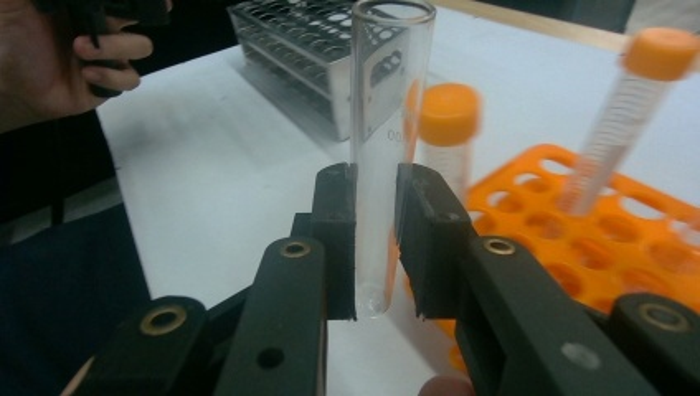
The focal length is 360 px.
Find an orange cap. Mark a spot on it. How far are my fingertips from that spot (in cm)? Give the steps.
Where the fingertips would meet: at (377, 218), depth ~ 11.2 cm
Orange cap: at (664, 48), depth ~ 12.0 cm
Forward = object depth - fingertip depth = 12.0 - 11.2 = 0.8 cm
Right of the fingertips ~ 9.7 cm
Down from the fingertips ~ -5.7 cm
Straight-line distance = sqrt(forward**2 + right**2 + down**2) = sqrt(0.8**2 + 9.7**2 + (-5.7)**2) = 11.3 cm
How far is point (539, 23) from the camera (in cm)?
51.4
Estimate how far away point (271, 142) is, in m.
0.34
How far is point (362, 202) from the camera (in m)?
0.09
